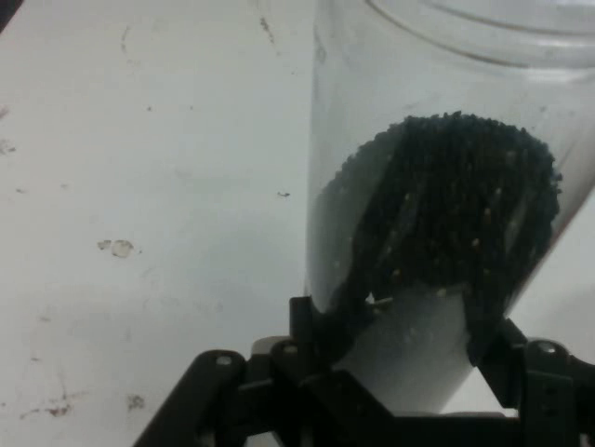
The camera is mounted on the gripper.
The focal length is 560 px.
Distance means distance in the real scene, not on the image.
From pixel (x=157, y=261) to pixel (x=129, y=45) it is 22.2cm.
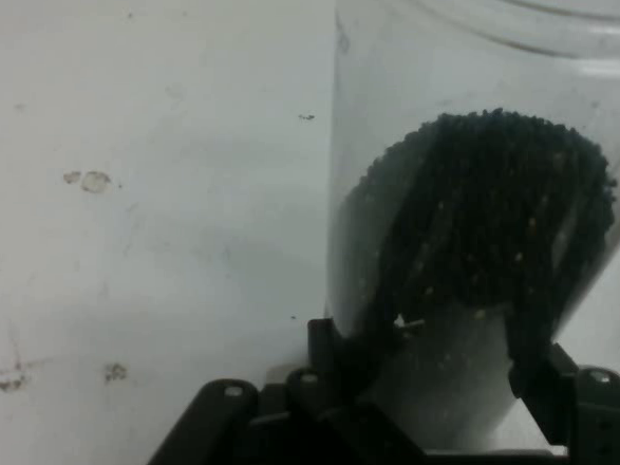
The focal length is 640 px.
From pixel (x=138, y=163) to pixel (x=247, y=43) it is 10.1cm.
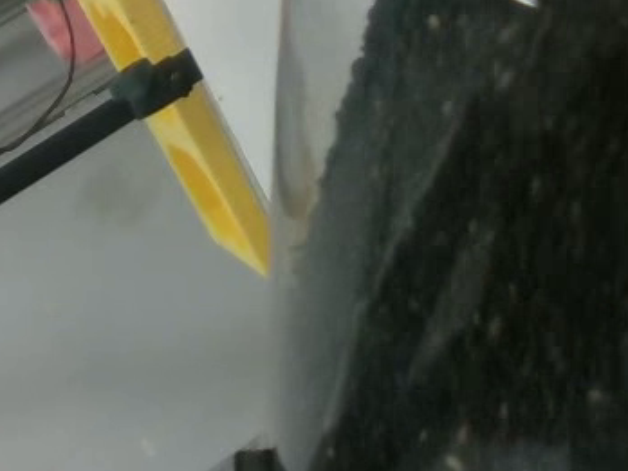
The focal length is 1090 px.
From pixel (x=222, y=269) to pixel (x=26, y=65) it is 135.6cm.
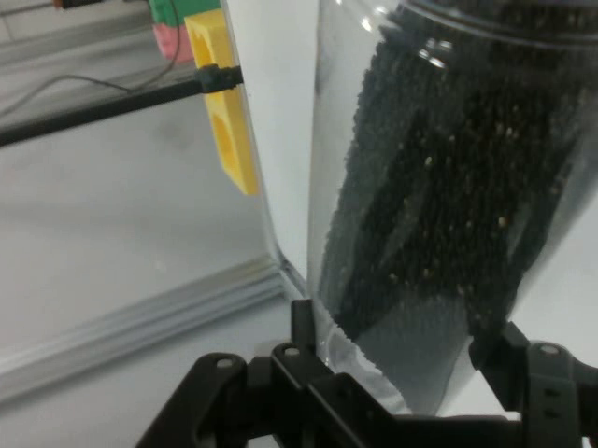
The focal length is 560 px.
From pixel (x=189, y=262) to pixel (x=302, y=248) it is 45.0cm.
